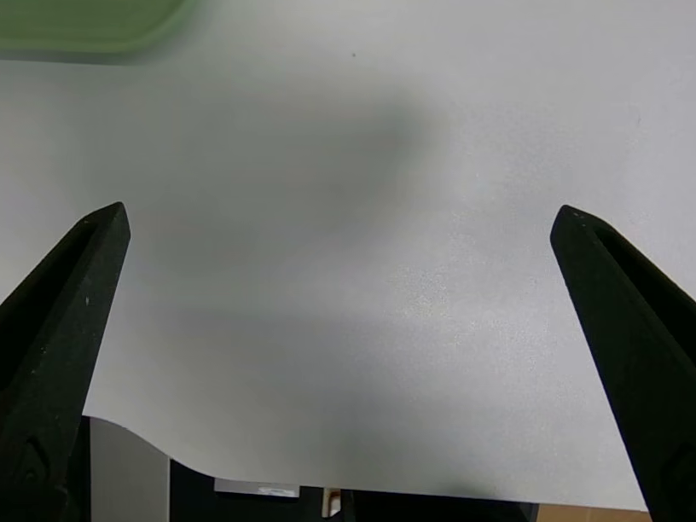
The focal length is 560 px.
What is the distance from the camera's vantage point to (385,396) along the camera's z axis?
0.227m

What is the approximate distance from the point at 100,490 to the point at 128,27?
276mm

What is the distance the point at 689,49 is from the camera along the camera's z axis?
21.0cm

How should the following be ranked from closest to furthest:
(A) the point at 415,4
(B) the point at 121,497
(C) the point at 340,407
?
(A) the point at 415,4
(C) the point at 340,407
(B) the point at 121,497

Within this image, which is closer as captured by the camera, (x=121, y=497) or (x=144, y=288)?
(x=144, y=288)

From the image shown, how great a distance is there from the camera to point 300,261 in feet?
0.701

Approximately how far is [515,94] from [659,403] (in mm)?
142

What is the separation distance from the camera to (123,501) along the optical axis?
0.332 metres

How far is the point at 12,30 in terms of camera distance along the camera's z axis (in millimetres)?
187

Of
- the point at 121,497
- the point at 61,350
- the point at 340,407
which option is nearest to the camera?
the point at 61,350

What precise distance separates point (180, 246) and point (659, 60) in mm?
188

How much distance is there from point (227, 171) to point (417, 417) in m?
0.124

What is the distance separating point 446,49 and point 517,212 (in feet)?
0.215

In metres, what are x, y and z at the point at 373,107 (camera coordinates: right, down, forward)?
(0.009, -0.057, 0.205)

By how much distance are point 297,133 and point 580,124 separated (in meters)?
0.104

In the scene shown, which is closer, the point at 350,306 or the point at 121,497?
the point at 350,306

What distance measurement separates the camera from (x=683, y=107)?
0.700 ft

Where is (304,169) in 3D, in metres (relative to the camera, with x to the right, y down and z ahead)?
(-0.017, -0.034, 0.207)

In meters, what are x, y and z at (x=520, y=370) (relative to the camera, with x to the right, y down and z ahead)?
(0.067, 0.043, 0.228)

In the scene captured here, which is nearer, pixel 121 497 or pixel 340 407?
pixel 340 407

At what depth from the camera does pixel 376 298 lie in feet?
0.716

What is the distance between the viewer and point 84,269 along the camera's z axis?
98mm

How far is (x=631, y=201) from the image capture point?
218 millimetres
